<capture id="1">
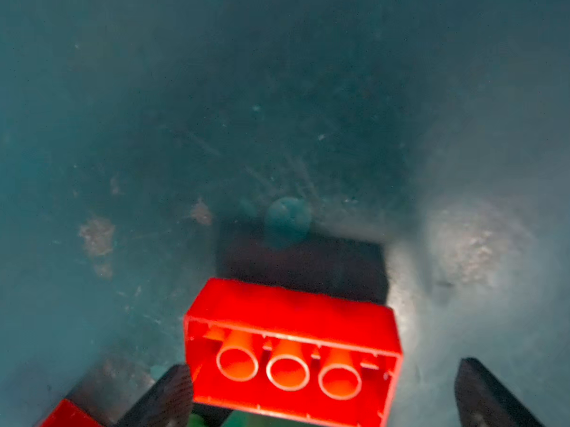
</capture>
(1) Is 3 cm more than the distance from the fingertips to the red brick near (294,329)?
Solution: yes
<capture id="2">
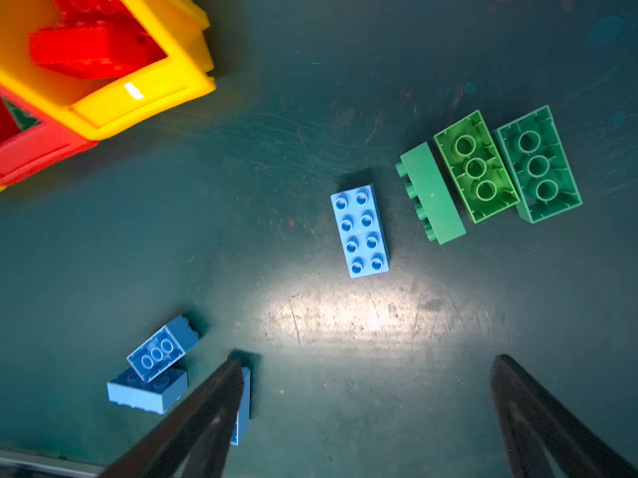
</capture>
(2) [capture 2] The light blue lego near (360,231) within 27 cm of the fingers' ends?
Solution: yes
